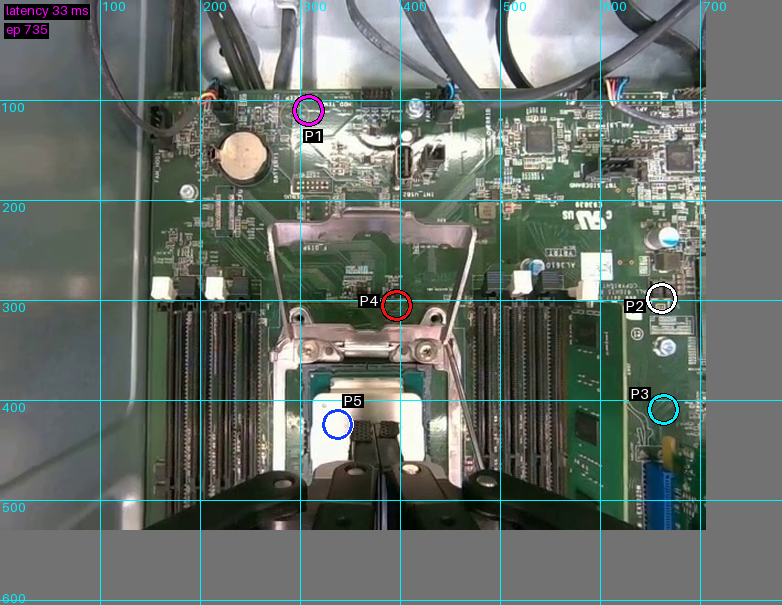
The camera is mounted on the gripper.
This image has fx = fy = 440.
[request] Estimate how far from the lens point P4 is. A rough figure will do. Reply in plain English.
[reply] I'd say 7 inches.
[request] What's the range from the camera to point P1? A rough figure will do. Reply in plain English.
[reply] Depth: 7 inches.
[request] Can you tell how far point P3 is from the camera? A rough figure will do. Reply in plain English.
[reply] Approximately 7 inches.
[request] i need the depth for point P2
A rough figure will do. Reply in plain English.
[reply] Point P2 sits about 7 inches away.
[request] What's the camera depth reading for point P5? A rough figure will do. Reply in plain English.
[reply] Somewhere near 6 inches.
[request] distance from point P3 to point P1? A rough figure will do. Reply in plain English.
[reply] Roughly 7 inches.
